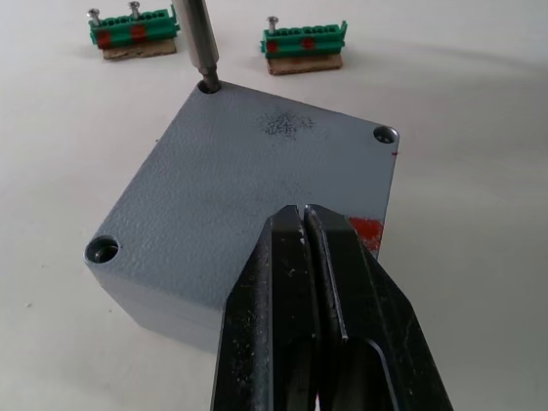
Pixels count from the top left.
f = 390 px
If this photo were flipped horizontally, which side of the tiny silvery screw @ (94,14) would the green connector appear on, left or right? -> Left
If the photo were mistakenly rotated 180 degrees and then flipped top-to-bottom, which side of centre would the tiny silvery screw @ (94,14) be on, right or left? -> Right
